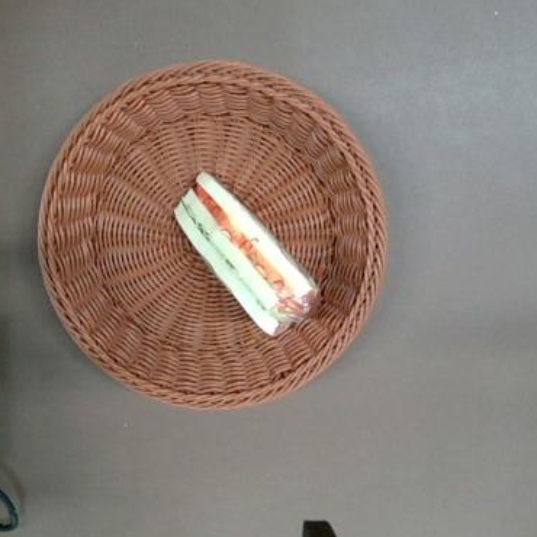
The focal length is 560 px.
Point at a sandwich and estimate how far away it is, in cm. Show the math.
Location: (246, 254)
Edges: (217, 276), (268, 231)
Size in the image = sqrt((268 - 217)**2 + (276 - 231)**2) = 68 px
True size ~ 5.3 cm
Distance from the camera = focal length * true size / size in the image = 560 * 5.3 / 68 = 43.6 cm
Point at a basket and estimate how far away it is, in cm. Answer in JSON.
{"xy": [116, 285], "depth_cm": 52.7}
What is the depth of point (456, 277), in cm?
52.9
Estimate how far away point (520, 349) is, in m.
0.545
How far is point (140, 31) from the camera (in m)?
0.481
